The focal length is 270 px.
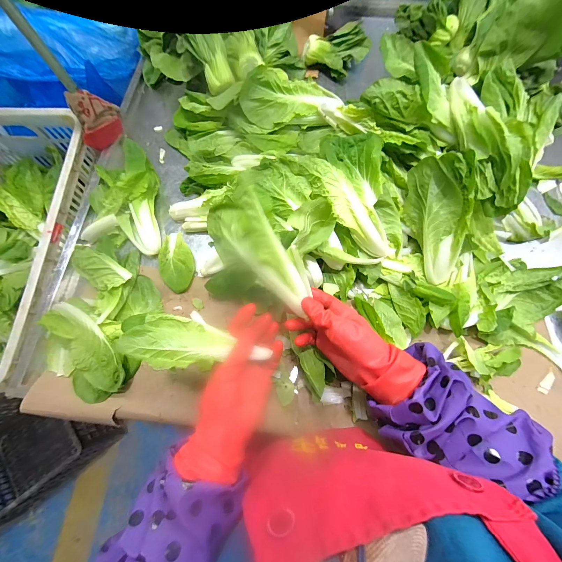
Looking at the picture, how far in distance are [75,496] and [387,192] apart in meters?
1.545

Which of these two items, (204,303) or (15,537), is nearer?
(204,303)

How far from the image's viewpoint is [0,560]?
3.181 ft

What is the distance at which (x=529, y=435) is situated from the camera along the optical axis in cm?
25.8

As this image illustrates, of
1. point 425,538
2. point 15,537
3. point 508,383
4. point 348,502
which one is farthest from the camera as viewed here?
point 15,537

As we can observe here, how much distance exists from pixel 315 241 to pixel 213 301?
22.2 centimetres

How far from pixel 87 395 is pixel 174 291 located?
209 mm

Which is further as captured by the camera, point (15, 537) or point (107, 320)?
point (15, 537)

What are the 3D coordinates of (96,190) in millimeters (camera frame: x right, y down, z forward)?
(-372, -183, 543)

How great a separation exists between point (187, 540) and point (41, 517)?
1320 millimetres

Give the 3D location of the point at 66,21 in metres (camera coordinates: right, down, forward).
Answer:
(-0.510, -0.618, 0.641)

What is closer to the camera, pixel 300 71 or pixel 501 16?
pixel 501 16

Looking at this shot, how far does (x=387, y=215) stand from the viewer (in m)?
0.466

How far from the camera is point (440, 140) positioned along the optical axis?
1.547ft

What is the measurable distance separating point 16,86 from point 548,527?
1361 millimetres

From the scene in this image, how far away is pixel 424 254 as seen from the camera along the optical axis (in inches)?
18.19

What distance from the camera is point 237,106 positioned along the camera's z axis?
519mm

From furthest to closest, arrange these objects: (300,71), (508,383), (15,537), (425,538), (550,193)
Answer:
(15,537)
(300,71)
(550,193)
(508,383)
(425,538)

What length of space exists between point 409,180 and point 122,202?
1.705 ft

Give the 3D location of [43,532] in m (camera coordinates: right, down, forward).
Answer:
(-0.902, 0.956, 1.021)

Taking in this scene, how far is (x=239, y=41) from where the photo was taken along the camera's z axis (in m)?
0.518

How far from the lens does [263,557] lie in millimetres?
161

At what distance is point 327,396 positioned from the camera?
42.9 centimetres
